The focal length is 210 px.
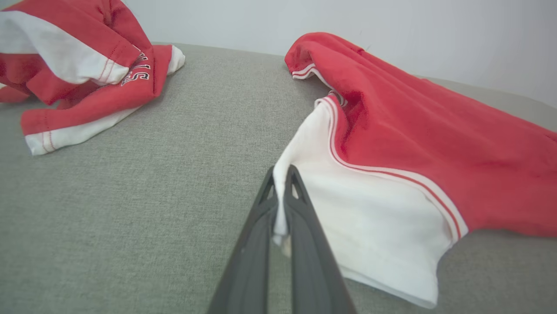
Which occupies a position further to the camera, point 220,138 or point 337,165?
point 220,138

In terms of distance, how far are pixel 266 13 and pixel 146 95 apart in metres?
0.415

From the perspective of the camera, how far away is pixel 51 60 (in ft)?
0.546

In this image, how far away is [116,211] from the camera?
0.144 metres

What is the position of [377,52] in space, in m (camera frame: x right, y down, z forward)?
(0.260, -0.298, 0.548)

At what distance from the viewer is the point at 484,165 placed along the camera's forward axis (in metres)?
0.199

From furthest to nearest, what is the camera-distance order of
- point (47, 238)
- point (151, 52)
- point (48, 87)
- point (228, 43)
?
point (228, 43), point (151, 52), point (48, 87), point (47, 238)

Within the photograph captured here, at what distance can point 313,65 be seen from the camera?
268 millimetres

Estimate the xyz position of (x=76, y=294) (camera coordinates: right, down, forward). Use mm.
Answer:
(-116, 74, 113)

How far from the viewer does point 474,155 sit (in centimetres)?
20.0

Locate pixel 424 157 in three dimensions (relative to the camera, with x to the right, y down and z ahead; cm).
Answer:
(13.1, -0.8, 18.7)

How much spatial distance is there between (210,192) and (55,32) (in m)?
0.191

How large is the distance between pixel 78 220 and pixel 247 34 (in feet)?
1.708

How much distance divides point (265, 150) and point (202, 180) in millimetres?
62

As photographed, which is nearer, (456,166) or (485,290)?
(485,290)

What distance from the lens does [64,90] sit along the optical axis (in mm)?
180

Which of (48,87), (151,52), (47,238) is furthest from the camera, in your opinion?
(151,52)

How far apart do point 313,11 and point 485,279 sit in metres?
0.563

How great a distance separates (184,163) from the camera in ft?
0.576

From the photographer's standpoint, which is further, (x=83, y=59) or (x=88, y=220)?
(x=83, y=59)

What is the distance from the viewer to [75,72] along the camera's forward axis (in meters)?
0.179

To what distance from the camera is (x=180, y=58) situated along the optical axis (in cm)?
28.1

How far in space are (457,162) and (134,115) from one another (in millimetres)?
319
